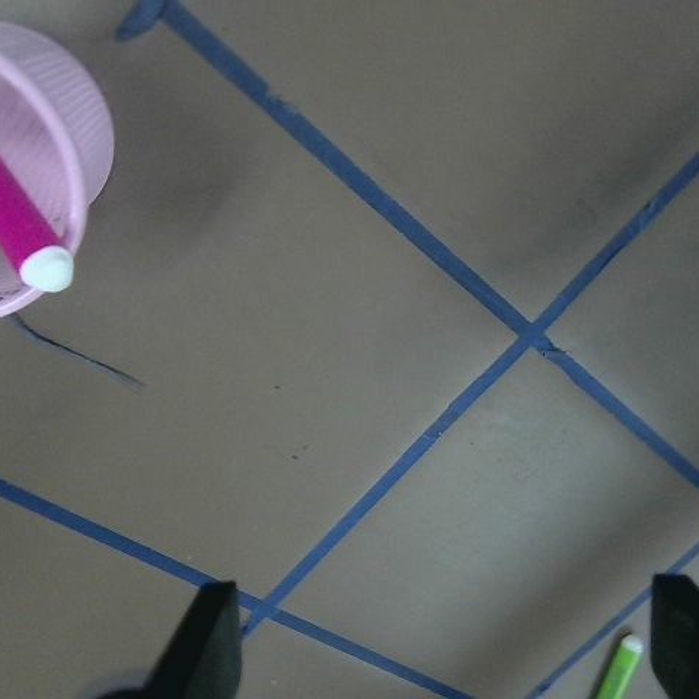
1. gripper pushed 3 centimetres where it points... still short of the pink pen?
yep
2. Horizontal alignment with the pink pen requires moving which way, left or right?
left
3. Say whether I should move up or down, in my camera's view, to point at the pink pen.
up
